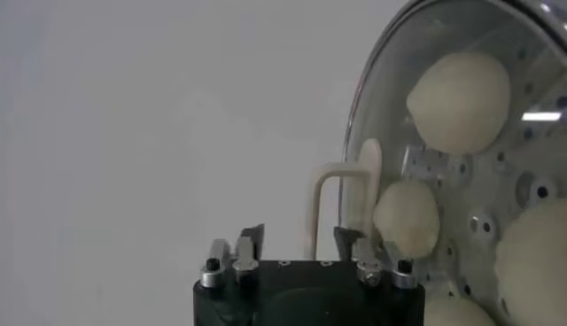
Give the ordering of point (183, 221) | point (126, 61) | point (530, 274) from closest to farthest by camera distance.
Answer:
point (530, 274) → point (126, 61) → point (183, 221)

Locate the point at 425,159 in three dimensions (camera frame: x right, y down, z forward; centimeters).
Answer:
(14.5, -0.5, 29.9)

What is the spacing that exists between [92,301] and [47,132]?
12.73 inches

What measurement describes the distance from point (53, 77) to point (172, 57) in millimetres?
201

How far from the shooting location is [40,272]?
0.530 meters

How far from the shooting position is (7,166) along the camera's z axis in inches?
19.56

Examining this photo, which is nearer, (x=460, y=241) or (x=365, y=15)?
(x=460, y=241)

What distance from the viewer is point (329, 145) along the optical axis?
1.760 feet

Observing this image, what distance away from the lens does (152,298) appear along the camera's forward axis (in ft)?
1.827

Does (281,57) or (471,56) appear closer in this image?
(471,56)

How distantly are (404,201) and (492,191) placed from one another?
7.6 cm

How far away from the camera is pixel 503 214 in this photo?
8.18 inches

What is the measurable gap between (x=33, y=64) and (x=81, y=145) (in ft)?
0.488

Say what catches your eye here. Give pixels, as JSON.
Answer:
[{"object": "handle", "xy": [371, 181]}, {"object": "lid", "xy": [532, 54]}]

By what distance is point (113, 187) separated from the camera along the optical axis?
20.37 inches

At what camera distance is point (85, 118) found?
0.494 meters

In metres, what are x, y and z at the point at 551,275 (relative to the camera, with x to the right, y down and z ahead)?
(0.117, 0.048, 0.126)

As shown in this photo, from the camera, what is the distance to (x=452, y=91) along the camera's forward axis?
0.668 feet
